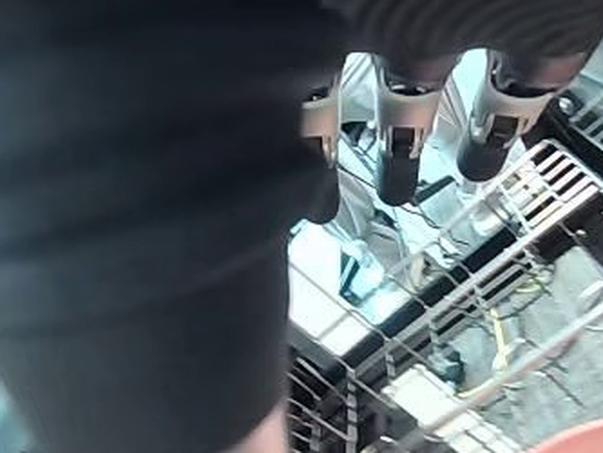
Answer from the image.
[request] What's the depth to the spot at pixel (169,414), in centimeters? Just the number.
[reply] 6.2
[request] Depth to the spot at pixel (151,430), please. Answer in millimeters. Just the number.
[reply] 63
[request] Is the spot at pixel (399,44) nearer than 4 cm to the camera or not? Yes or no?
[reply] No
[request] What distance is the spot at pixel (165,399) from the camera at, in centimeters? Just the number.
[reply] 6.1
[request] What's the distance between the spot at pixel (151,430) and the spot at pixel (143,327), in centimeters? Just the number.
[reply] 1.5
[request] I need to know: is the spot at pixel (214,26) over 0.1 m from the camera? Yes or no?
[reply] No
